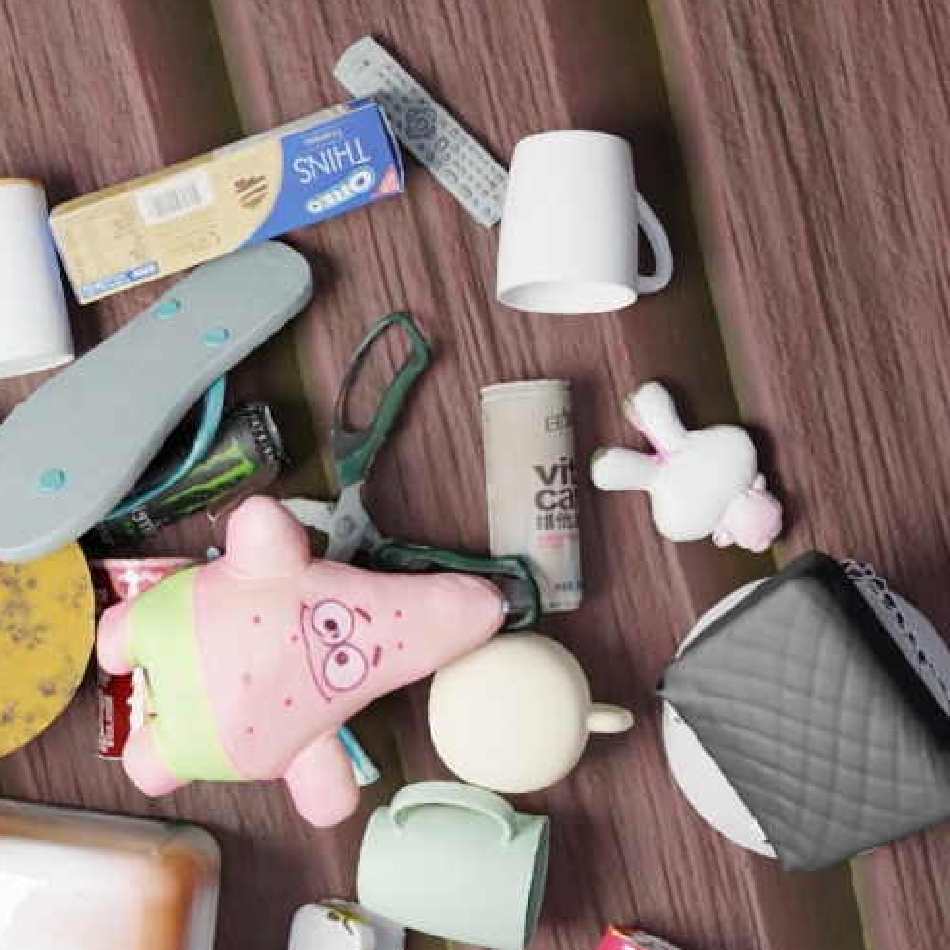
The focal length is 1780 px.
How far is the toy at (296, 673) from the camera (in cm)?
100.2
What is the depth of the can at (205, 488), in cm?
107.7
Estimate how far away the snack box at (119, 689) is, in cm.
107.8
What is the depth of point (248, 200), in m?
1.027
